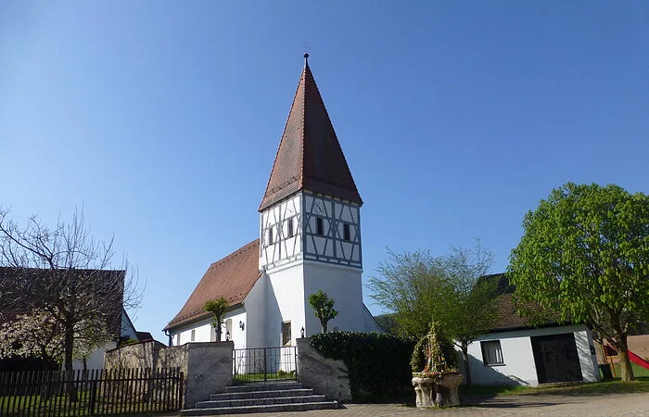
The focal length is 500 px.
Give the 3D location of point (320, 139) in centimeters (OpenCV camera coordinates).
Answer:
(-25, -407, 2919)

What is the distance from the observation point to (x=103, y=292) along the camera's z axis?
18.7m

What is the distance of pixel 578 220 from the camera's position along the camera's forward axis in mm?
19641

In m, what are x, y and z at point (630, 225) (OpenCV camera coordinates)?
(11.47, 0.64, 18.55)

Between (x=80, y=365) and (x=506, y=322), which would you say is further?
(x=80, y=365)

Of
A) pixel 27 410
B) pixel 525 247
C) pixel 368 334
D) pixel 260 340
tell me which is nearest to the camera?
pixel 27 410

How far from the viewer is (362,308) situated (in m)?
26.3

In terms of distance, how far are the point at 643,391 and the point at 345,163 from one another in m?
18.3

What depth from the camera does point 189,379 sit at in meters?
15.0

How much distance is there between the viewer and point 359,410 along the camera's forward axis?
13.9m

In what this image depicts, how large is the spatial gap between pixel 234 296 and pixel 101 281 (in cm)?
923

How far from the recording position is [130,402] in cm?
1455

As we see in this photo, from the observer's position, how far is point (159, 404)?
14758 millimetres

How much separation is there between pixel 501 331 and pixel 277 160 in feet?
50.8

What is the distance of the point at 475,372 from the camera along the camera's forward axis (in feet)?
80.4

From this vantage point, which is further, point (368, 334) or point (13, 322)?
point (13, 322)

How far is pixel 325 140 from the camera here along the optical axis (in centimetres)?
2952

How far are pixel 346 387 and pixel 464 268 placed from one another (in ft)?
30.0

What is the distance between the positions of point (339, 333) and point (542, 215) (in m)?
10.6

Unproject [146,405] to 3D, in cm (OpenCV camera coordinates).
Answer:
(-542, 598, 1505)

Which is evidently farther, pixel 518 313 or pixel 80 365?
pixel 80 365

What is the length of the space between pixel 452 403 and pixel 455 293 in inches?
298

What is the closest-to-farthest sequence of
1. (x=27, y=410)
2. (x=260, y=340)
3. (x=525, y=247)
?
(x=27, y=410)
(x=525, y=247)
(x=260, y=340)
